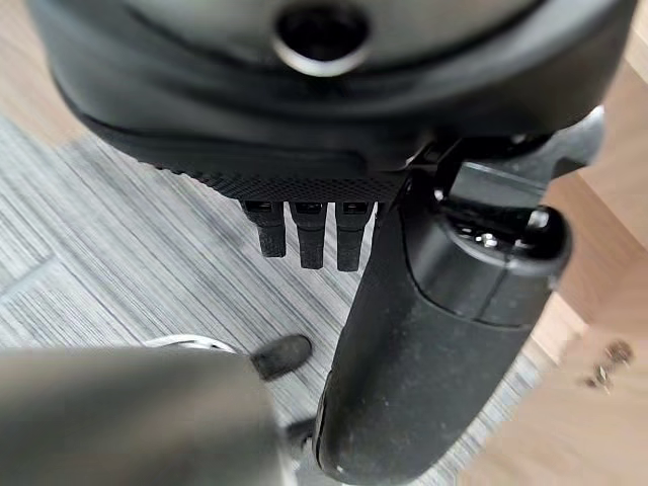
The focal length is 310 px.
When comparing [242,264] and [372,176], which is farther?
[242,264]

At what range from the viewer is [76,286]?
1.705 ft

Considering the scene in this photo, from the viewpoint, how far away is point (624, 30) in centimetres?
4.2

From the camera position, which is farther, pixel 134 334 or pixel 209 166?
pixel 134 334

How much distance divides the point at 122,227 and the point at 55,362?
55.7 centimetres

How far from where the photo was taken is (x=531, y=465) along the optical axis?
0.440 meters

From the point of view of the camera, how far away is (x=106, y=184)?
1.800 feet

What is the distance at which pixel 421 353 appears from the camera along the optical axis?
0.060 meters

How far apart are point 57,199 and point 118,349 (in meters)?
0.621

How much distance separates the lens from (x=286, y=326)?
54.3 cm

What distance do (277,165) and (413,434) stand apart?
68 millimetres

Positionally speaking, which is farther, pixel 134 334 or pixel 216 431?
pixel 134 334

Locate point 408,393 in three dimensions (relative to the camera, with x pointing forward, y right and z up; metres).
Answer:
(0.066, 0.015, -0.030)

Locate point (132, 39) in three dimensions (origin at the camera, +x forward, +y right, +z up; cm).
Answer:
(4.1, -2.8, 2.9)

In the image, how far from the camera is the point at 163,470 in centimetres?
8.1

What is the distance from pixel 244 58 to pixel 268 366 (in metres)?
0.536

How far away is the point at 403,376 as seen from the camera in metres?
0.064

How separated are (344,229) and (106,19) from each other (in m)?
0.118

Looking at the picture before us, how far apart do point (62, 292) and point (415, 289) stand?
26.30 inches

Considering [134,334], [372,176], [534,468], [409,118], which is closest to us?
[409,118]

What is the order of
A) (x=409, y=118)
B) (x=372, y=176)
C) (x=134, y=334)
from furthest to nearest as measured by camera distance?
(x=134, y=334) > (x=372, y=176) > (x=409, y=118)

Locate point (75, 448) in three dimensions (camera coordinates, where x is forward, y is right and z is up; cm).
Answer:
(9.5, -8.3, -6.1)

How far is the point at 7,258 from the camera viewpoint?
1.682 ft
